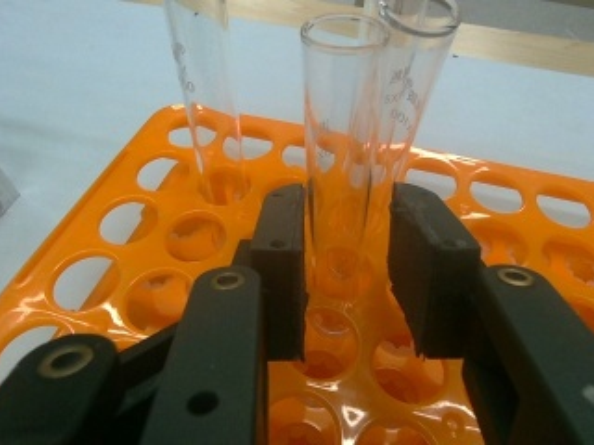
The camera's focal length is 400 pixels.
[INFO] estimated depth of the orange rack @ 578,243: 4.8 in
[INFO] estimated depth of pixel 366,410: 3.7 in
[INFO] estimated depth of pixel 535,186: 5.4 in
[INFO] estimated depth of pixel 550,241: 4.9 in
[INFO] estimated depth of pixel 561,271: 4.6 in
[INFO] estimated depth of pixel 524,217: 5.1 in
